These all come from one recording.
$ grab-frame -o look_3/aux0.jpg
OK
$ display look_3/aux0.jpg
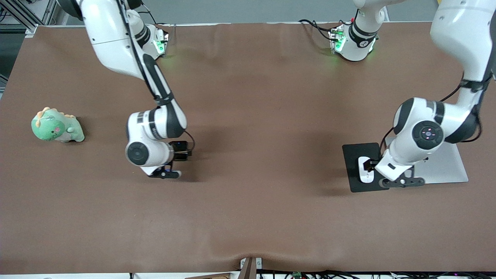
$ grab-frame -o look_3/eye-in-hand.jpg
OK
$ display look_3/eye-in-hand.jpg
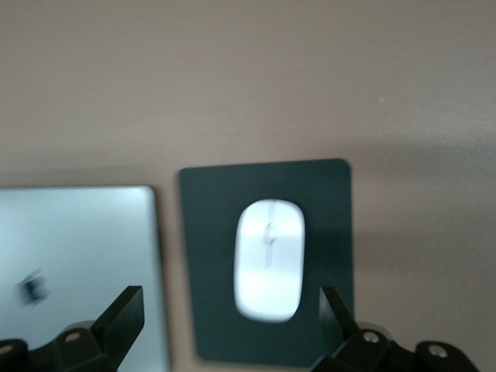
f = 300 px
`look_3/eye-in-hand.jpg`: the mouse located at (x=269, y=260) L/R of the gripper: right
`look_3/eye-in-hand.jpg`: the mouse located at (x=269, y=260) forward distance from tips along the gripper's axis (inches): 4.2
